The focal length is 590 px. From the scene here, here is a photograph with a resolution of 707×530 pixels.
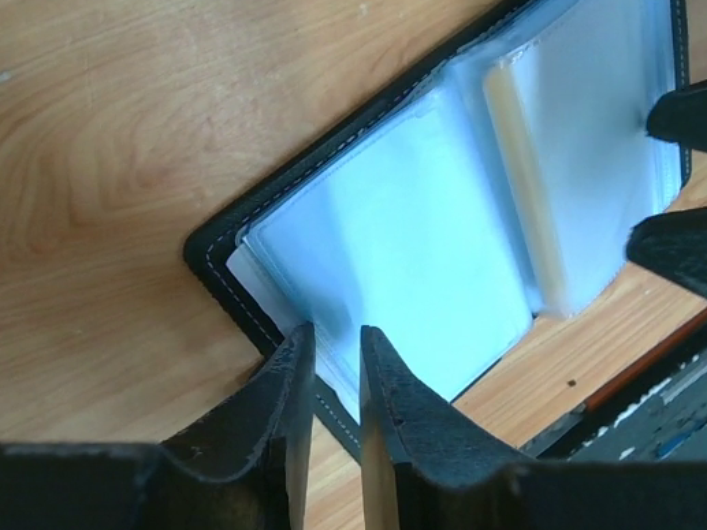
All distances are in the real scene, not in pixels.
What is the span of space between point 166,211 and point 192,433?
56mm

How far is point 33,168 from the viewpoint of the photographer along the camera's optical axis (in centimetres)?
10.6

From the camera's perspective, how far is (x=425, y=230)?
6.13 inches

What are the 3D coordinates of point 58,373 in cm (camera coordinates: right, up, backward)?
(-6.3, -2.3, -12.4)

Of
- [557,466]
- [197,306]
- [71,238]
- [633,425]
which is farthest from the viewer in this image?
[633,425]

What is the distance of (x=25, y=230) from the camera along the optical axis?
0.358 feet

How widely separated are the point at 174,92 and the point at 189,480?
0.093 meters

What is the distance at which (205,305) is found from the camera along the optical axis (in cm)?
13.7

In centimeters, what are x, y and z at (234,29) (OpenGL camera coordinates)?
(-2.3, 4.6, -11.4)

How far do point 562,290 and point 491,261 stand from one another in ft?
0.090

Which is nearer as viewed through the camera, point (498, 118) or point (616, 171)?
point (498, 118)

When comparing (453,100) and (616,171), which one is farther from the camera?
(616,171)

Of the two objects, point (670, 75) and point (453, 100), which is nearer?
point (453, 100)

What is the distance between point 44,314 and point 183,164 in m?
0.041

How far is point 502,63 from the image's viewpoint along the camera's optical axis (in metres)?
0.137

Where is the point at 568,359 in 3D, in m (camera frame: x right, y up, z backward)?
(0.086, -0.038, -0.238)

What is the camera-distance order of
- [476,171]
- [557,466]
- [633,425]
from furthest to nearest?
[633,425] → [476,171] → [557,466]

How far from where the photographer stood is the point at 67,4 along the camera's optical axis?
9.8 centimetres

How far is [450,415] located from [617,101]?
117 millimetres

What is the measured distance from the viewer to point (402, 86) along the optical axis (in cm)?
13.9

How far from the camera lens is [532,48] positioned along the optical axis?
0.456 feet

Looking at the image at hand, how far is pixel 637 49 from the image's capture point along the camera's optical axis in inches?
6.43

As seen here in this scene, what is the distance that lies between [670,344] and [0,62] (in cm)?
31.5
